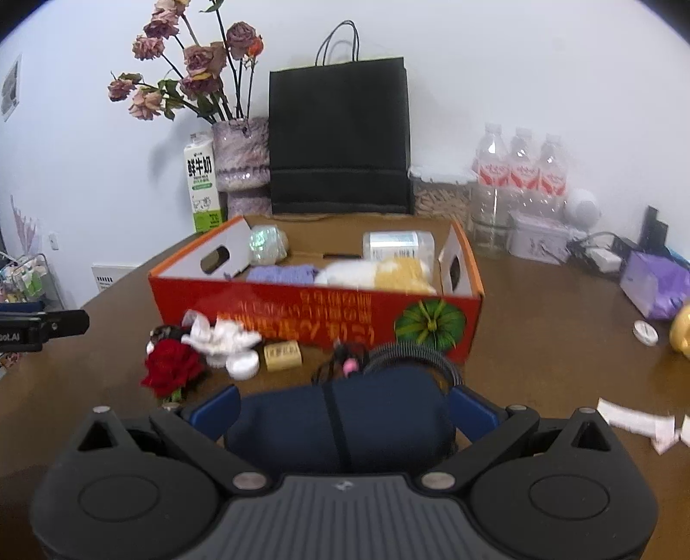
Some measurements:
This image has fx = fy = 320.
The spot at pixel (x=368, y=105) has a depth from the camera of four hundred fifty-five millimetres.
The spot at pixel (x=289, y=385) has a depth from the camera of two hundred sixty-two millimetres.
The spot at pixel (x=453, y=321) has a depth from the camera of two hundred forty-nine millimetres.
The spot at pixel (x=354, y=410) has a depth from the camera of one hundred eighty-two millimetres.
The spot at pixel (x=551, y=92) has a depth from the camera of four hundred nineteen millimetres.
